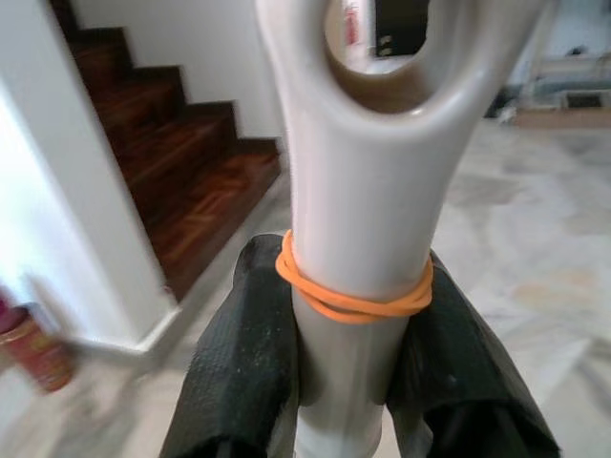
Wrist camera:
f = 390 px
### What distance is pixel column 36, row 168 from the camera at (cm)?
72 cm

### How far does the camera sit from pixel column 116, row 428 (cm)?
86 cm

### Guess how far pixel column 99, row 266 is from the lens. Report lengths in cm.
82 cm

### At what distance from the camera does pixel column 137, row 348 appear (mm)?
940 mm

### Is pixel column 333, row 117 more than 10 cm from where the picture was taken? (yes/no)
No

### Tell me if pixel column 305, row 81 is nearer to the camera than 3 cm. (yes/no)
No

